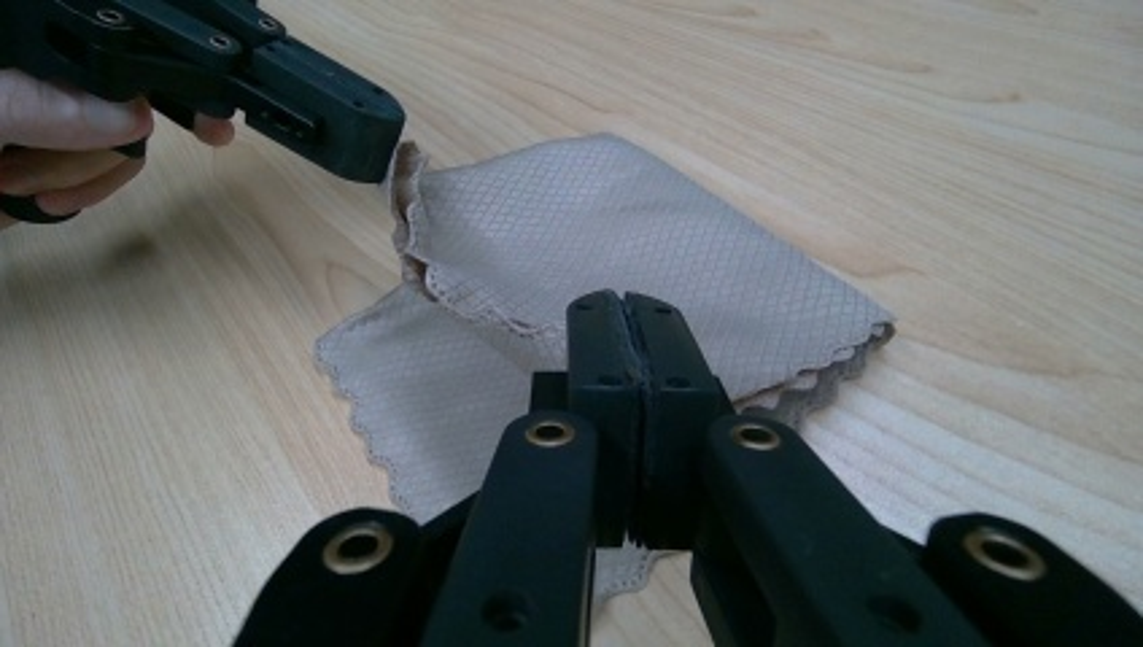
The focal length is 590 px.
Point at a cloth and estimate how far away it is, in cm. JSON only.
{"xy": [570, 219], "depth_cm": 20.2}
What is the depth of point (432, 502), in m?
0.158
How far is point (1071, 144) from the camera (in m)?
0.196
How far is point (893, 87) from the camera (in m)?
0.228
